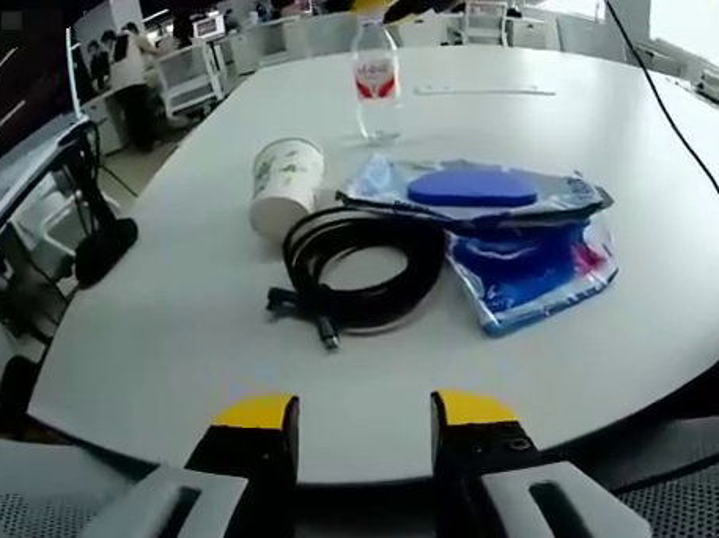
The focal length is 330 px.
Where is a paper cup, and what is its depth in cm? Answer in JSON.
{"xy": [290, 164], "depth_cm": 27.0}
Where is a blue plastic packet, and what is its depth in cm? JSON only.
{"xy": [521, 276], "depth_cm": 21.7}
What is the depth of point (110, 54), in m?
2.030
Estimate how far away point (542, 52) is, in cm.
91.7
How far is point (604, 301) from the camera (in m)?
0.198
